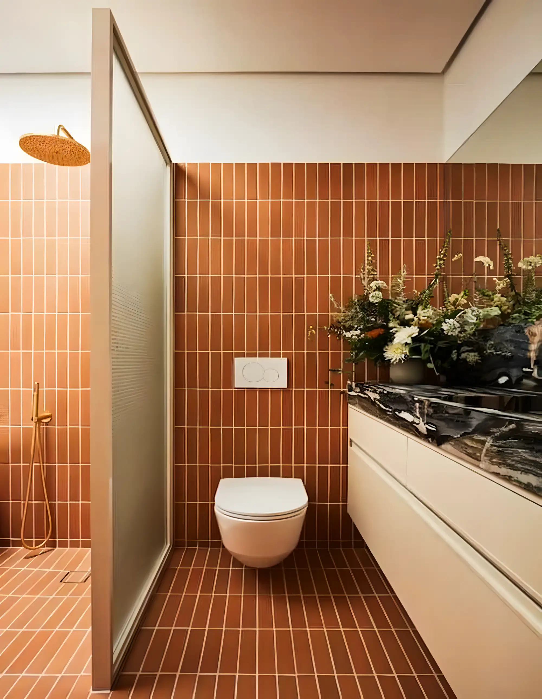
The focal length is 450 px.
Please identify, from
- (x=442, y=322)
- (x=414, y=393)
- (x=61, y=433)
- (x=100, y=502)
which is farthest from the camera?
(x=61, y=433)

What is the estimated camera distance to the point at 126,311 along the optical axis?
5.10 feet

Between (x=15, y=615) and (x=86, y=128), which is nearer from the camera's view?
(x=15, y=615)

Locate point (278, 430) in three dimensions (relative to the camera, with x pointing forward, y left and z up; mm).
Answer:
(2291, -41, -418)

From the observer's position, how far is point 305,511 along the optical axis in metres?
1.76

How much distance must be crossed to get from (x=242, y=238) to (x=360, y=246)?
2.01 ft

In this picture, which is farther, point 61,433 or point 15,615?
point 61,433

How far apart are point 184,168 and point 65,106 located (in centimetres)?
69

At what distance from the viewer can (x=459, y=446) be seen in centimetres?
103

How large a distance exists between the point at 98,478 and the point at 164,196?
4.59 ft

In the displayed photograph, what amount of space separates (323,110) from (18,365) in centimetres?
204

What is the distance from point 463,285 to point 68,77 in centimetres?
223

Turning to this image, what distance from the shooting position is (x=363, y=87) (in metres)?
2.32

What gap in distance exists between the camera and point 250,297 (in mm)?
2289

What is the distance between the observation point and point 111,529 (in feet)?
4.40

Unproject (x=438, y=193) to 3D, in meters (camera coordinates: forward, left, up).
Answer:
(2.32, -0.87, 0.82)

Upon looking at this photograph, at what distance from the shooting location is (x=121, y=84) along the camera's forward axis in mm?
1492

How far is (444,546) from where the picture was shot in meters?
1.09

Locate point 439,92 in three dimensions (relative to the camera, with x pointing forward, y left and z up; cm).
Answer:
(232, -88, 134)

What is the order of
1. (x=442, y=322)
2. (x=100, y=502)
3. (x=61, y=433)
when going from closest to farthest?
(x=100, y=502) → (x=442, y=322) → (x=61, y=433)

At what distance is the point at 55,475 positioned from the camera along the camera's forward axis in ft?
7.41

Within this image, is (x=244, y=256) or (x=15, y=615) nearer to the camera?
(x=15, y=615)

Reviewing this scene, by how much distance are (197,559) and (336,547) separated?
701 mm
